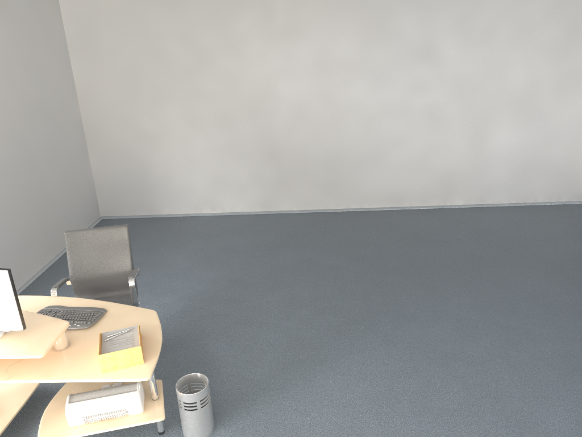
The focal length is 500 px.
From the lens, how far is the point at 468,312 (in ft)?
14.8

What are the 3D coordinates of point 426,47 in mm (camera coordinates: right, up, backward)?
(1708, 2151, -6349)

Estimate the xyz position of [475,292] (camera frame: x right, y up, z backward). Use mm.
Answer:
(1770, -706, -4837)

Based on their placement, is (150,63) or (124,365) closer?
(124,365)

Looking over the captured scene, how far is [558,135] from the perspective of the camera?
21.9 feet

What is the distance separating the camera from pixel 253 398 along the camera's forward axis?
3591mm

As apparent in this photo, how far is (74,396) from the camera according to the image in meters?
3.05

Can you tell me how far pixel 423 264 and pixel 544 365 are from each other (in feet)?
6.02

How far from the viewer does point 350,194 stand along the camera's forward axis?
23.2 ft

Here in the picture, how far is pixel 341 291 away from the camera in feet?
16.3

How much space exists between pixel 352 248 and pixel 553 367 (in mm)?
2603

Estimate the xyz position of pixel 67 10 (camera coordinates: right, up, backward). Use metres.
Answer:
(-2.82, 2.63, -6.38)

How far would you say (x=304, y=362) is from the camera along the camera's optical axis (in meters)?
3.95

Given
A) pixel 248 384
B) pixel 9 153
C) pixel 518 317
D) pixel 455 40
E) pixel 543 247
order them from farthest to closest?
pixel 455 40
pixel 543 247
pixel 9 153
pixel 518 317
pixel 248 384

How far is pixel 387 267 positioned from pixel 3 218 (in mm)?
3999

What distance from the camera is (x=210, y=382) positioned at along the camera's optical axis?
3780 millimetres

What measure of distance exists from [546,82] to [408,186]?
2158mm

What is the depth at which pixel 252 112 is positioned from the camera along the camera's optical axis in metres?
6.73

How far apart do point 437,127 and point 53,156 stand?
4884mm

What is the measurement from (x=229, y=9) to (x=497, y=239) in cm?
431

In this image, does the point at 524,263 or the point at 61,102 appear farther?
the point at 61,102

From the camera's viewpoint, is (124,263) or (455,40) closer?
(124,263)

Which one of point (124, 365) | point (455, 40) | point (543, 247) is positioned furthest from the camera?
point (455, 40)
